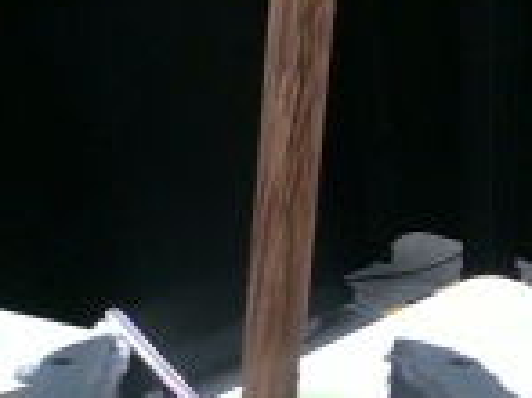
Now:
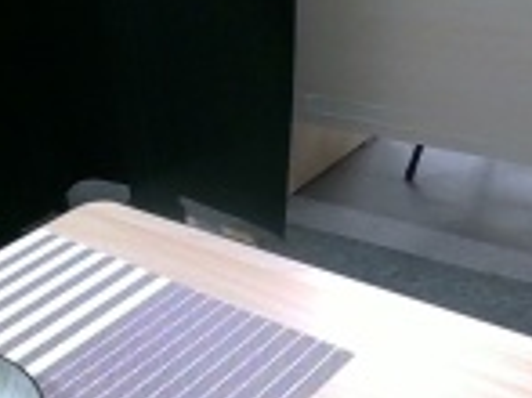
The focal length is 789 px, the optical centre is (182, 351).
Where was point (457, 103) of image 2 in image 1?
out of view
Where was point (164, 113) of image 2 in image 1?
[515, 171]
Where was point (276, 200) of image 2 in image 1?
out of view
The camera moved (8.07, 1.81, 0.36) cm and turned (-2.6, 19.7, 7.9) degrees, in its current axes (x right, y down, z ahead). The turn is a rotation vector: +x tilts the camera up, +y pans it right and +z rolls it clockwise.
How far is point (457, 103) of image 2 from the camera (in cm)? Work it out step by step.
Match in image 1: out of view, so can't triangulate
Estimated depth ≈ 157.1 cm
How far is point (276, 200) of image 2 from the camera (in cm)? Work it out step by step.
Match in image 1: out of view, so can't triangulate
Estimated depth ≈ 158.4 cm
